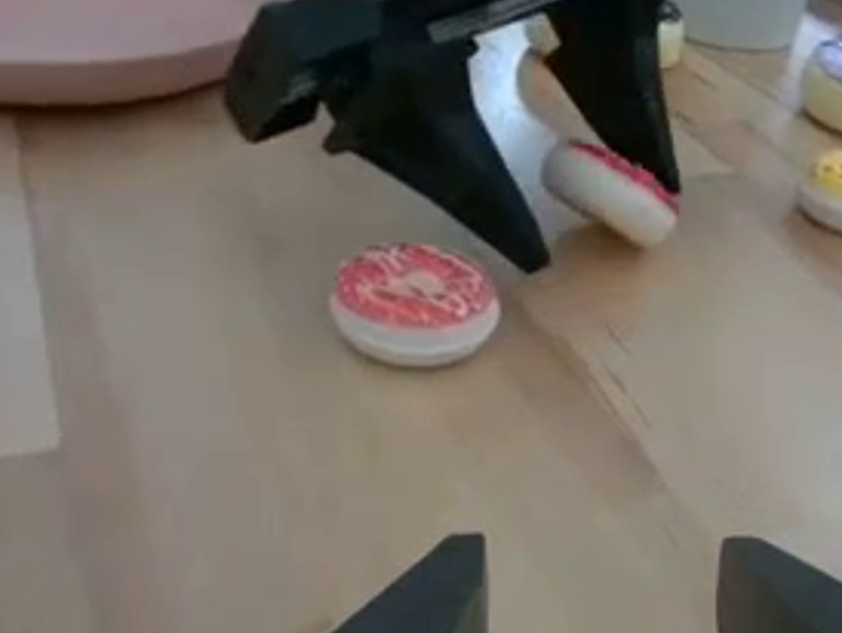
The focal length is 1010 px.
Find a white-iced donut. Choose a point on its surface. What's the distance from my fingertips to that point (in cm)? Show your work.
Where the fingertips would meet: at (626, 578), depth ≈ 10.9 cm
White-iced donut: at (603, 185), depth ≈ 32.5 cm
Forward = object depth - fingertip depth = 32.5 - 10.9 = 21.6 cm
Right of the fingertips ≈ 1.4 cm
Down from the fingertips ≈ -9.0 cm
Total distance = √(forward² + right² + down²) = √(21.6² + 1.4² + (-9.0)²) = 23.4 cm
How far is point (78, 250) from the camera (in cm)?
31.9
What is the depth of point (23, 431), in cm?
24.9
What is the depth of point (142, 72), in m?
0.395
